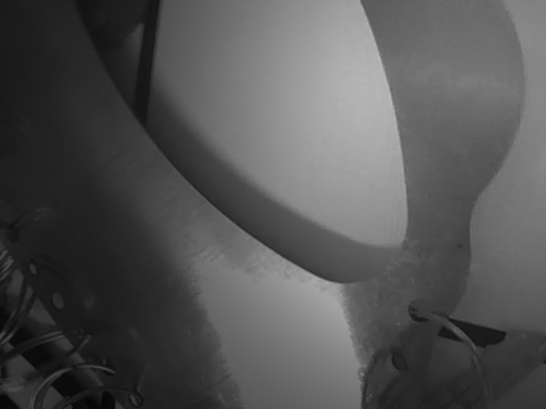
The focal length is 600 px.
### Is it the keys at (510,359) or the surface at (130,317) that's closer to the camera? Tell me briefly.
Closer: the keys at (510,359)

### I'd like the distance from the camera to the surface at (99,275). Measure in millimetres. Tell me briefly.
Somewhere near 141 millimeters.

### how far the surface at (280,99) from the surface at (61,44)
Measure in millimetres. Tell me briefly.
Looks like 55 millimeters.

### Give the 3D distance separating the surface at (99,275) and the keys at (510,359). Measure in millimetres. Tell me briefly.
Straight line: 91 millimeters.

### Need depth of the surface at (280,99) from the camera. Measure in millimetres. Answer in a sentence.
It's about 120 millimeters away.

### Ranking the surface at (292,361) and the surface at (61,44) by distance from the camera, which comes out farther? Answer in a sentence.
It would be the surface at (61,44).

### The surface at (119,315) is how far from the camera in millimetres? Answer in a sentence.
I'd estimate 139 millimeters.

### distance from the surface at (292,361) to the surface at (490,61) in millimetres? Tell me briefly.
Roughly 69 millimeters in a straight line.

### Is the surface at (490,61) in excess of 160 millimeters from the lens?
No.

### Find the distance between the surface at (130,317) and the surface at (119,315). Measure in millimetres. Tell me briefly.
Roughly 3 millimeters.

